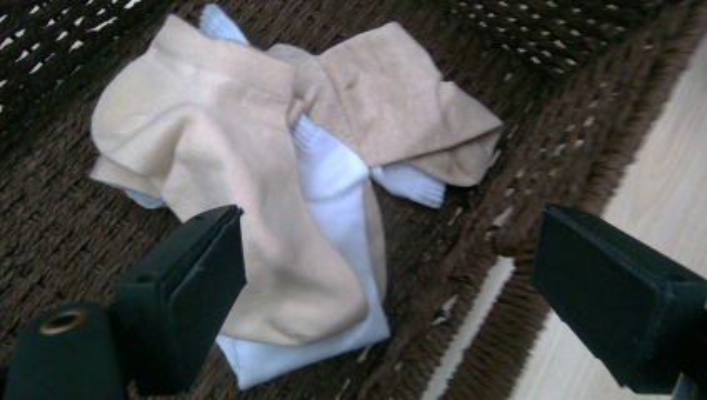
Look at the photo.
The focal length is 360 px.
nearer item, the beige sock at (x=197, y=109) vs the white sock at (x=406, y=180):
The beige sock
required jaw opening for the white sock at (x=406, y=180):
1.8 centimetres
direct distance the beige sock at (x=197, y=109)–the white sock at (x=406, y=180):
12.1 centimetres
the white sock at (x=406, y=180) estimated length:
4.7 centimetres
